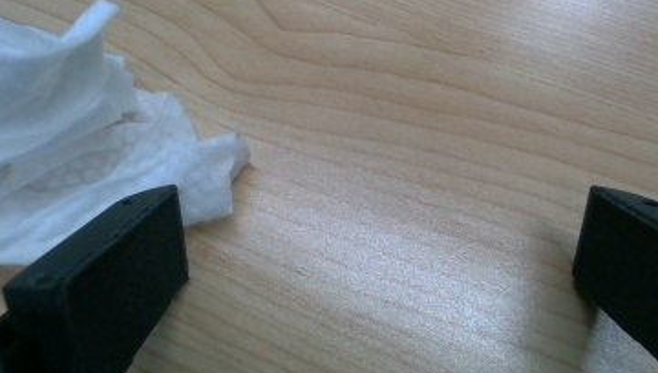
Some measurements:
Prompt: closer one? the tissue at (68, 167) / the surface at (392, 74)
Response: The tissue at (68, 167).

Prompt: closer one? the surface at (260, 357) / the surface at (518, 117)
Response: The surface at (260, 357).

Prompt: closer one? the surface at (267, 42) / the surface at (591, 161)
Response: The surface at (591, 161).

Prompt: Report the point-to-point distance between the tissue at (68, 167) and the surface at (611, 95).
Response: 0.145 meters.

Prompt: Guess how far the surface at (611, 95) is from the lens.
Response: 0.114 meters.

